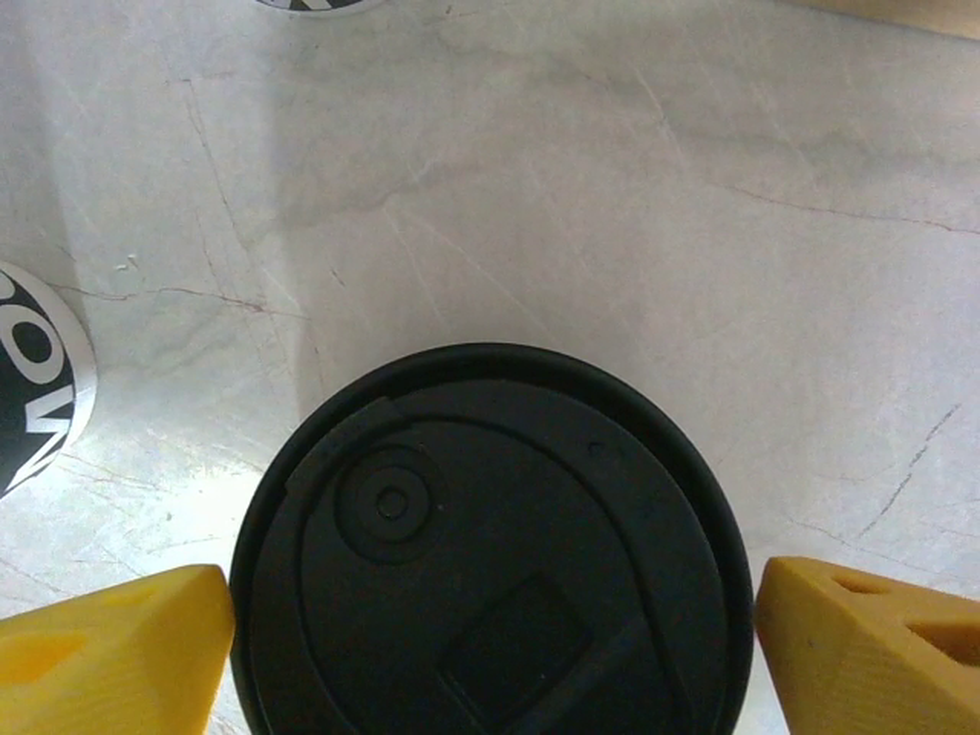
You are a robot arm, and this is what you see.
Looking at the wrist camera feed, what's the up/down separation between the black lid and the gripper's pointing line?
up: 0.8 centimetres
